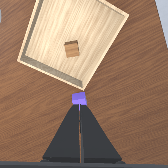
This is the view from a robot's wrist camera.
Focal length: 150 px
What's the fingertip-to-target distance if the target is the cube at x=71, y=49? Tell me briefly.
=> Distance is 196 mm.
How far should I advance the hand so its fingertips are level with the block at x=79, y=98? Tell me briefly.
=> 192 mm ahead.
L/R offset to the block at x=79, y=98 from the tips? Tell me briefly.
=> Best guess: 4 mm right.
